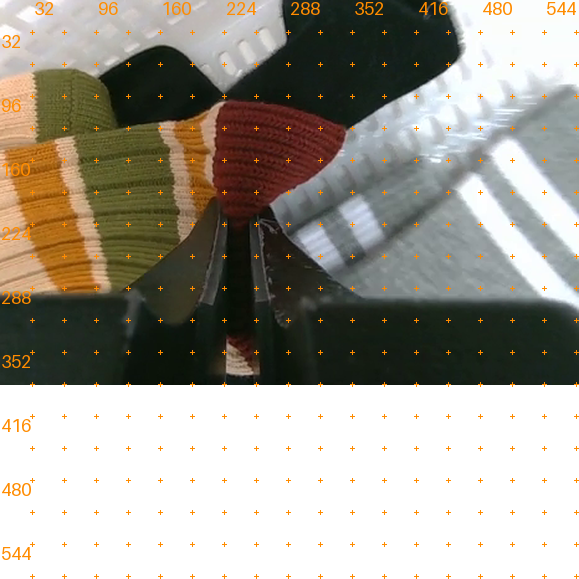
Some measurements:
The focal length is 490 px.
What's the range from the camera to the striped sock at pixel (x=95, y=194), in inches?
roughly 6.6 inches
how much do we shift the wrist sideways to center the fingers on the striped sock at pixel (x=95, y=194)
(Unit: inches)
1.7 inches left
